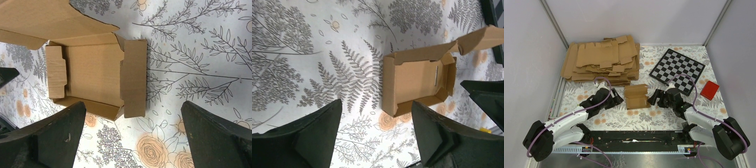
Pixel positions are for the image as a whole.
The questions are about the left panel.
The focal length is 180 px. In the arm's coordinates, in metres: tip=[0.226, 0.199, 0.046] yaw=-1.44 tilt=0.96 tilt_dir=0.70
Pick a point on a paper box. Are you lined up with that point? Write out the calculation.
Paper box: at (94, 75)
Where the gripper would land, going straight down: (158, 97)
Offset right in the image ≈ -0.096 m
Offset up in the image ≈ 0.020 m
Image right, in the arm's axes = (cos(yaw), sin(yaw)) = (cos(-1.44), sin(-1.44)) = (0.130, -0.991)
Image up, in the arm's axes = (-sin(yaw), cos(yaw)) = (0.991, 0.130)
Move = offset right × image right + offset up × image up = -0.096 × (0.130, -0.991) + 0.020 × (0.991, 0.130) = (0.007, 0.098) m
Goal = tip + move = (0.226, 0.199) + (0.007, 0.098) = (0.233, 0.297) m
Distance to move = √(0.007² + 0.098²) = 0.098 m
Lined up (within 0.02 m)? 0.098 ≥ 0.02, so no
